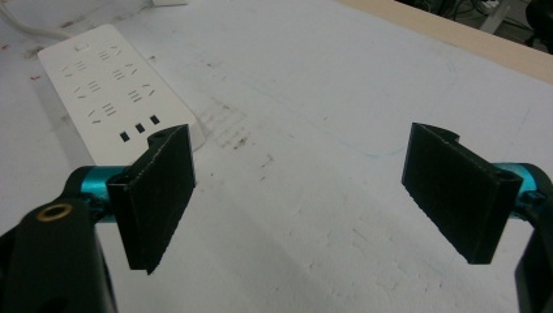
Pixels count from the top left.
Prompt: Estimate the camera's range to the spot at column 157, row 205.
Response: The camera is 8.3 cm from the spot at column 157, row 205.

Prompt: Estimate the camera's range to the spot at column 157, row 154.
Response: The camera is 8.6 cm from the spot at column 157, row 154.

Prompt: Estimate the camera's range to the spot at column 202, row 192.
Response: The camera is 23.6 cm from the spot at column 202, row 192.

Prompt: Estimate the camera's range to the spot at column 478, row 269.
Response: The camera is 19.2 cm from the spot at column 478, row 269.

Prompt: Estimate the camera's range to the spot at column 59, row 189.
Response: The camera is 24.4 cm from the spot at column 59, row 189.

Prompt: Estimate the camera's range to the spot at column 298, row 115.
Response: The camera is 27.9 cm from the spot at column 298, row 115.

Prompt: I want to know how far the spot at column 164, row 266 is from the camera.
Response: Somewhere near 20.3 cm.

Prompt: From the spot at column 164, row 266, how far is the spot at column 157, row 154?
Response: Looks like 14.9 cm.

